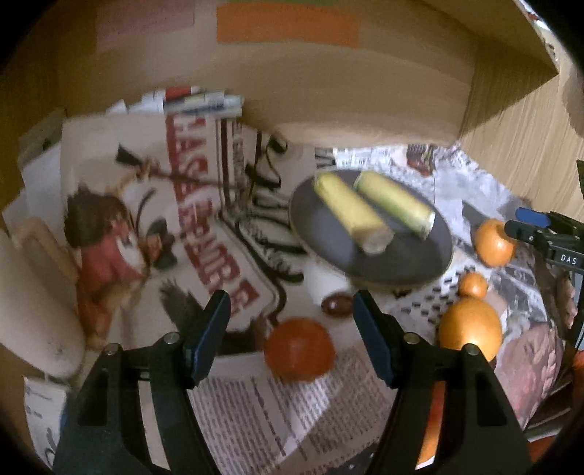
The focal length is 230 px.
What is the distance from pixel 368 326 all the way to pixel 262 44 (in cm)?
32.8

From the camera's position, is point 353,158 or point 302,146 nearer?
point 302,146

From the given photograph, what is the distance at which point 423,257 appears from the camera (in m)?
0.21

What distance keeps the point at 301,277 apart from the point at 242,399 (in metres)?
0.12

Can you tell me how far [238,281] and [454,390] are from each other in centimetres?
17.9

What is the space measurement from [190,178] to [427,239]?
0.870 feet

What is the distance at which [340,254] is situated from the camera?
20.7 centimetres

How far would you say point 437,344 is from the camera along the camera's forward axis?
0.15 m

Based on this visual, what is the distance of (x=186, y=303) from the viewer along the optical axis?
6.70 inches

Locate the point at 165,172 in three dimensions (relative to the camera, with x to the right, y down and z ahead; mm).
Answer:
(-121, -60, 184)

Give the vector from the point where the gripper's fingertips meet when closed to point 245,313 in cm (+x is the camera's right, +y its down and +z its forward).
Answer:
(-3.8, 2.9, 4.2)

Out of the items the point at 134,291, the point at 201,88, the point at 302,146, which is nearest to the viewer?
the point at 134,291

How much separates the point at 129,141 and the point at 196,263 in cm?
13.2

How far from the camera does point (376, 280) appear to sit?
0.577 feet

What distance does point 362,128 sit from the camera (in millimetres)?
348

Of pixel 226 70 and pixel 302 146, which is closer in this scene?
pixel 226 70

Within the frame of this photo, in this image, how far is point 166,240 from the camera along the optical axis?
203 millimetres

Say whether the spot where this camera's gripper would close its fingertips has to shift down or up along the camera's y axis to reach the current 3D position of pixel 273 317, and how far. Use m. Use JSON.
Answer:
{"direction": "down", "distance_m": 0.031}

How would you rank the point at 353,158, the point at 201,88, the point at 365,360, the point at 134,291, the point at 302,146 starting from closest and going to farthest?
1. the point at 365,360
2. the point at 134,291
3. the point at 201,88
4. the point at 302,146
5. the point at 353,158

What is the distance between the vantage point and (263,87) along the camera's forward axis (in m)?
0.27

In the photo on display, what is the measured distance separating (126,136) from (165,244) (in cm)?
11.4

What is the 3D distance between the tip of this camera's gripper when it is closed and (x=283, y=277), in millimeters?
68

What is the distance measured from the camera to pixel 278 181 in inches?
11.97

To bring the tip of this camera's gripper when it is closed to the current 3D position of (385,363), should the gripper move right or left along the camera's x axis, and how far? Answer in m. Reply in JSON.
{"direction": "right", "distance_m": 0.035}

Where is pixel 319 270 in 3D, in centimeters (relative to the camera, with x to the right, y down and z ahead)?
(2.5, 3.2, 20.5)

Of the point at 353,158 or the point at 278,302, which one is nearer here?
the point at 278,302

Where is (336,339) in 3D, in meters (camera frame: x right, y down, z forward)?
(0.034, 0.081, 0.158)
